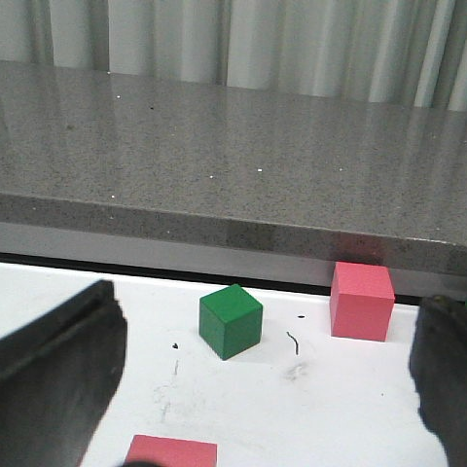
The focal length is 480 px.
If this photo were turned upside down, would the red block located at (361, 292) show up to the left or right of the green cube located at (232, 315)?
Answer: left
If the green cube located at (232, 315) were moved halfway toward the red block located at (361, 292), would it then be left of the red block located at (361, 292) in the camera's view?
Answer: yes
